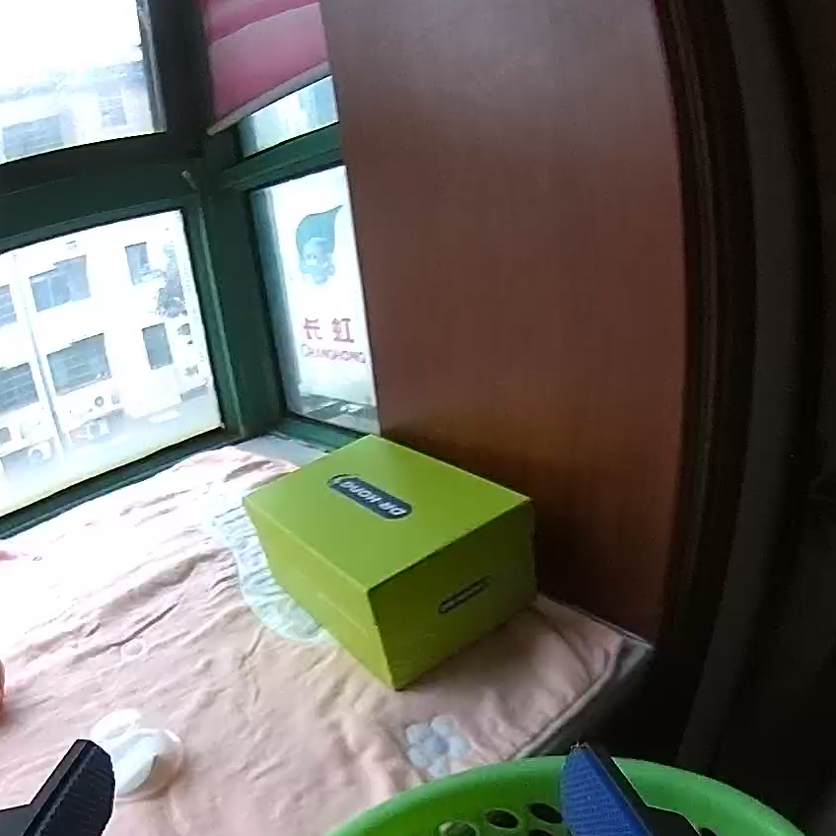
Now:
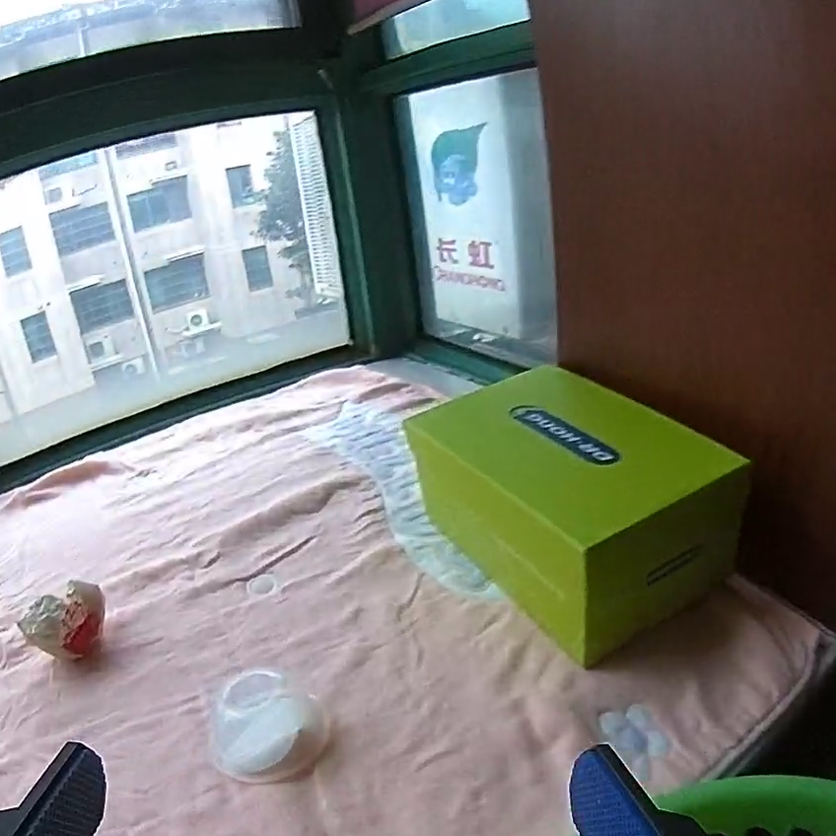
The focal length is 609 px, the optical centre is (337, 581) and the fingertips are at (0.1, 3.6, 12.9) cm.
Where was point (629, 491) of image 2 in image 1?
[416, 537]
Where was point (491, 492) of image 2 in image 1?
[303, 551]
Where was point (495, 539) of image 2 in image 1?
[315, 591]
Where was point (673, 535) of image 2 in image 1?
[459, 570]
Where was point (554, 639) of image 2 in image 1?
[370, 670]
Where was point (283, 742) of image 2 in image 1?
[145, 769]
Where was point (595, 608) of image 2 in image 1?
[394, 639]
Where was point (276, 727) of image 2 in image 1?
[140, 757]
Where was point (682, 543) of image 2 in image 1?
[470, 576]
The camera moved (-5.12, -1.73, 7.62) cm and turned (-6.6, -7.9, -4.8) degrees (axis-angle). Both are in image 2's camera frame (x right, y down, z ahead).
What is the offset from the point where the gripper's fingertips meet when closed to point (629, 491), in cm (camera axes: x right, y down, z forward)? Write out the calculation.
Match in image 1: (416, 537)
Lens distortion: too large to triangulate
Estimated depth ~ 30.0 cm
Right of the camera ~ 15.8 cm
Down from the camera ~ -4.9 cm
From the fingertips = (right, down, depth) - fingertips = (15.8, -4.9, 30.0) - (0.1, 3.6, 12.9) = (15.7, -8.5, 17.1) cm
Would the fingertips close on that exact spot? no
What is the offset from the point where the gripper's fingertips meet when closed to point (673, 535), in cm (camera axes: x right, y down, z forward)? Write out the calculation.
Match in image 1: (459, 570)
Lens distortion: too large to triangulate
Estimated depth ~ 29.6 cm
Right of the camera ~ 18.4 cm
Down from the camera ~ -2.5 cm
From the fingertips = (right, down, depth) - fingertips = (18.4, -2.5, 29.6) - (0.1, 3.6, 12.9) = (18.3, -6.1, 16.7) cm
Would the fingertips close on that exact spot? no
